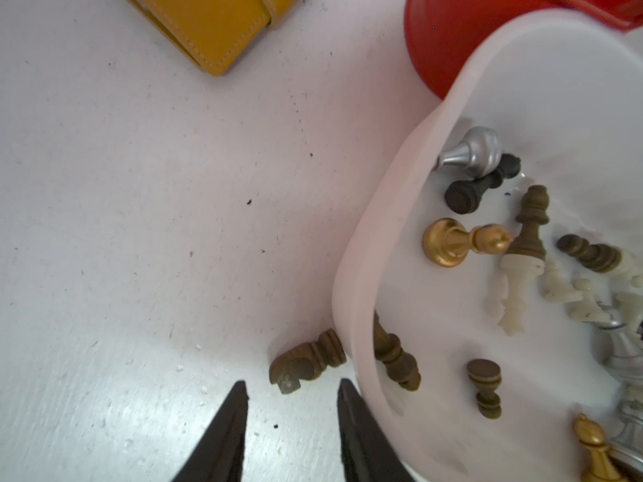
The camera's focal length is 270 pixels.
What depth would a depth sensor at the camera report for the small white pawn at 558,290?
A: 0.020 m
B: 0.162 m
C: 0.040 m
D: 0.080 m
B

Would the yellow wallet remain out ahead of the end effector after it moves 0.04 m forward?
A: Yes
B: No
A

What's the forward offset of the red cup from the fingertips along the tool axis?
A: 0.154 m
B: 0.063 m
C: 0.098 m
C

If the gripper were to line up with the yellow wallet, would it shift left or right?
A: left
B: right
A

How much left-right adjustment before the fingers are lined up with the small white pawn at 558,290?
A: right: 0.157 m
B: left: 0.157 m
A

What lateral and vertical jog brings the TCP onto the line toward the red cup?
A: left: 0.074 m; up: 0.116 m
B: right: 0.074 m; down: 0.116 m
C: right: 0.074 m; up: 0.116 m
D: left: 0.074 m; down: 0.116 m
C

